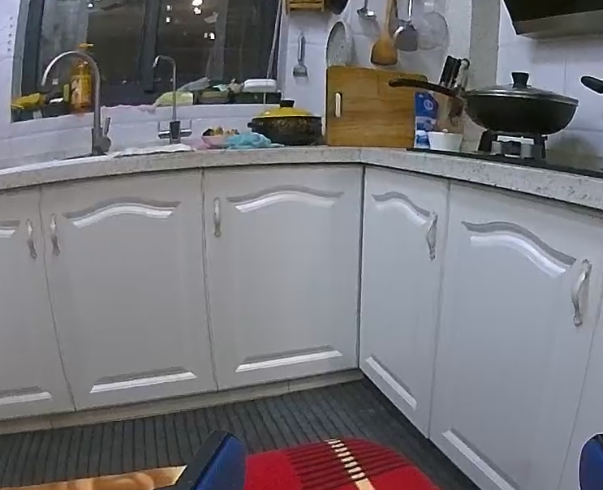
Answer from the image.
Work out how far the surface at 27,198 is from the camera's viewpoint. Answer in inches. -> roughly 47.9 inches
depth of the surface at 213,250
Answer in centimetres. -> roughly 140.3 centimetres
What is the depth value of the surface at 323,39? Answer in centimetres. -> roughly 187.2 centimetres
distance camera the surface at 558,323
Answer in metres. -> roughly 0.740 metres
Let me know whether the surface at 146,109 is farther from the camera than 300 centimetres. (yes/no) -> no
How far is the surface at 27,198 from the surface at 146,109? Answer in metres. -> roughly 0.683 metres
